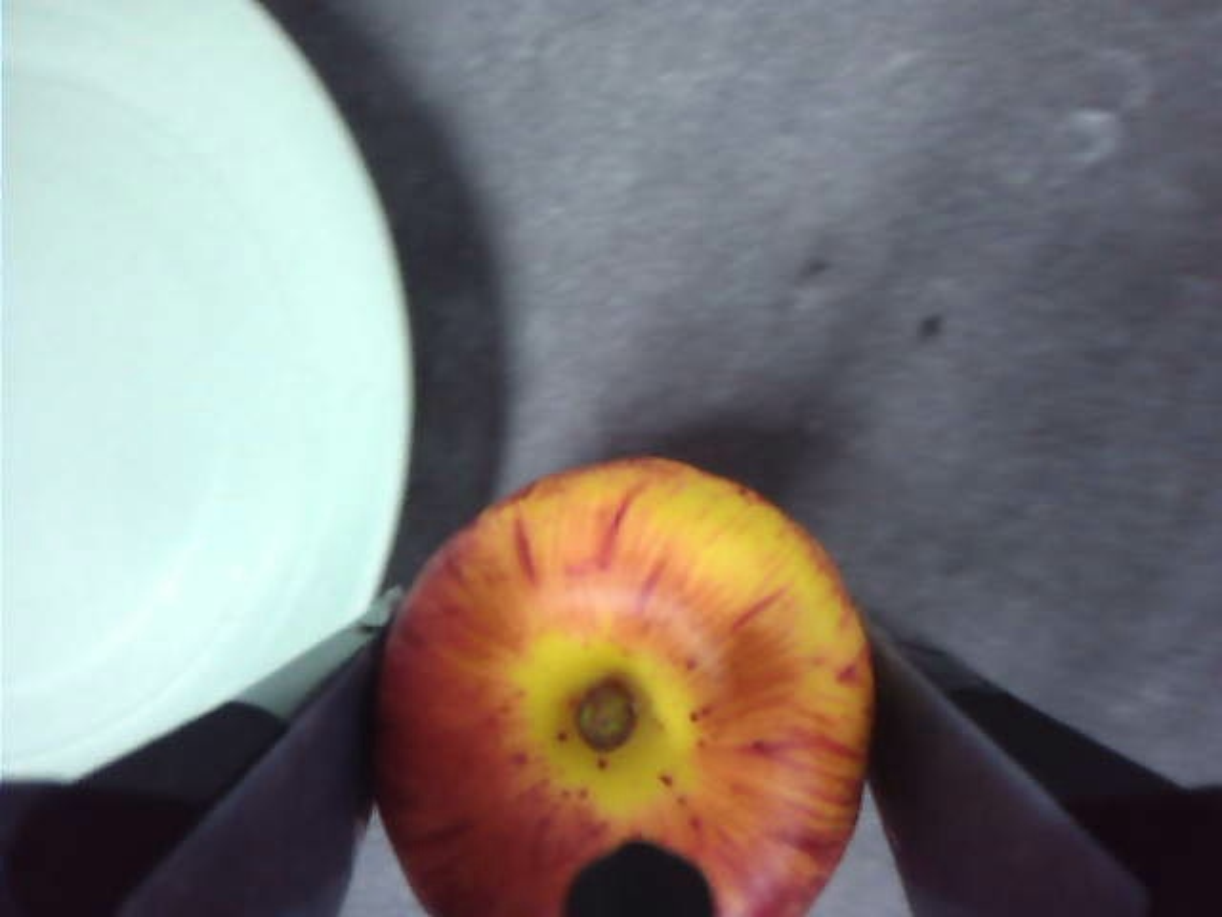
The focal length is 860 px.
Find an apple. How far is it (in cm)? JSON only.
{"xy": [625, 660], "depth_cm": 10.1}
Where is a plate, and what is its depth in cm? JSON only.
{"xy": [210, 363], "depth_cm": 17.5}
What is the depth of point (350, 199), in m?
0.156
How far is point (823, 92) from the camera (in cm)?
17.3
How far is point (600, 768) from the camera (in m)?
0.100
